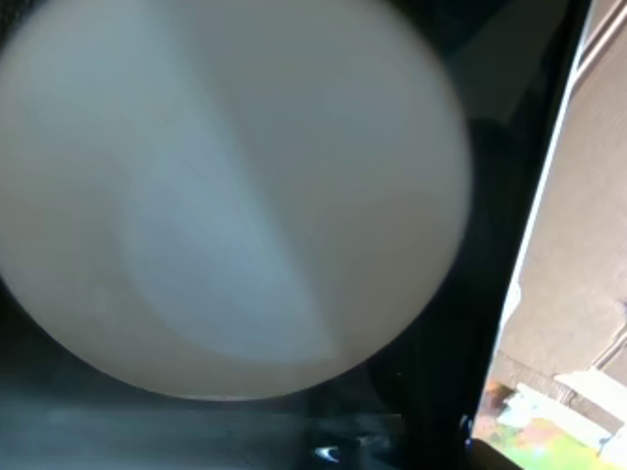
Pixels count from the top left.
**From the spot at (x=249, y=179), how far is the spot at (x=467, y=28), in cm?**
It's about 2.7 cm.

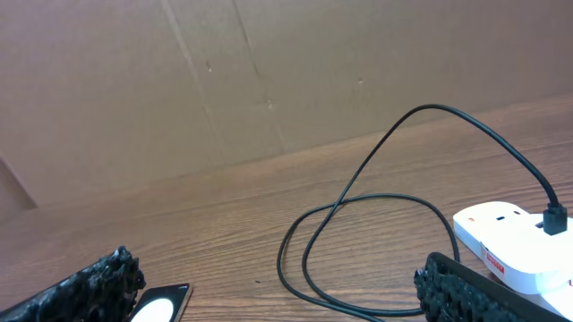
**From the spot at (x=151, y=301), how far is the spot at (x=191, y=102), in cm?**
It's about 42.2 cm.

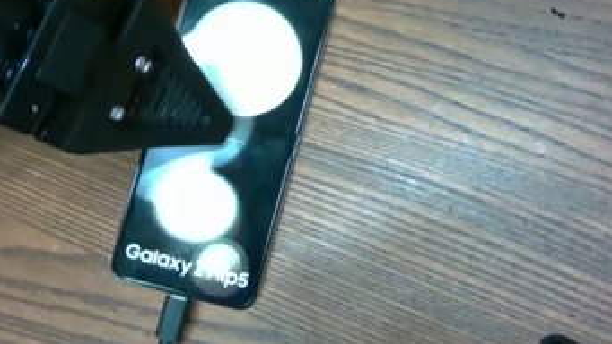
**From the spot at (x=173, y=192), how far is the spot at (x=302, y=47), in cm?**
It's about 9.5 cm.

